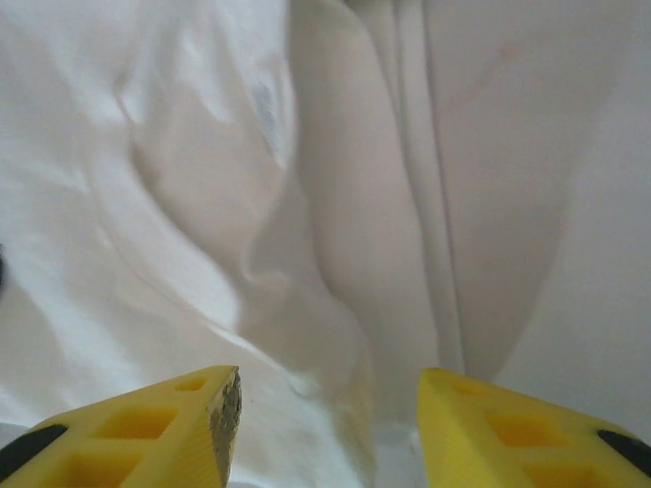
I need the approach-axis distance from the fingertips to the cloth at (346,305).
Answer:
About 4.4 cm.
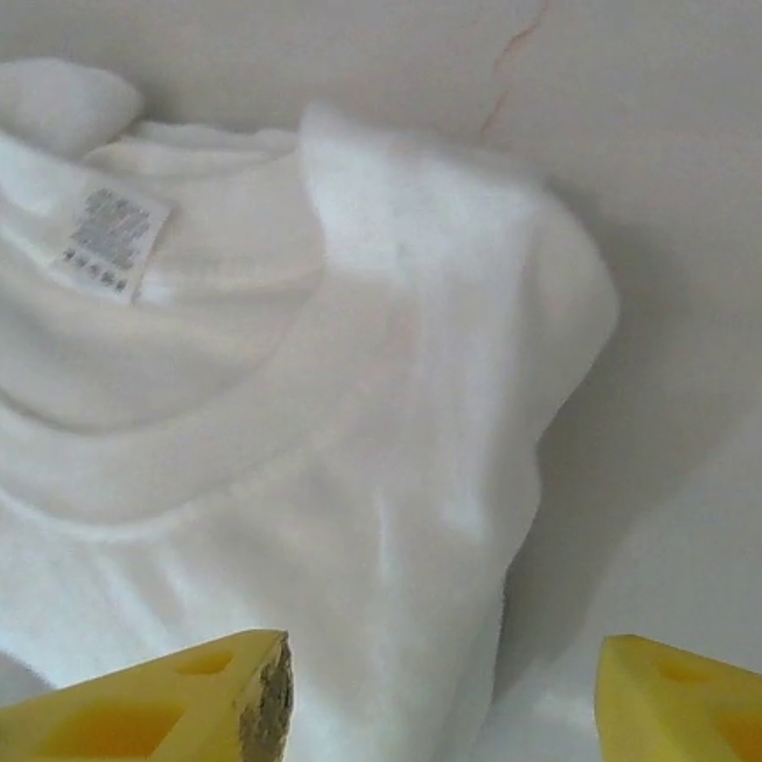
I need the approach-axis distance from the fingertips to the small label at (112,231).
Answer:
About 11.0 cm.
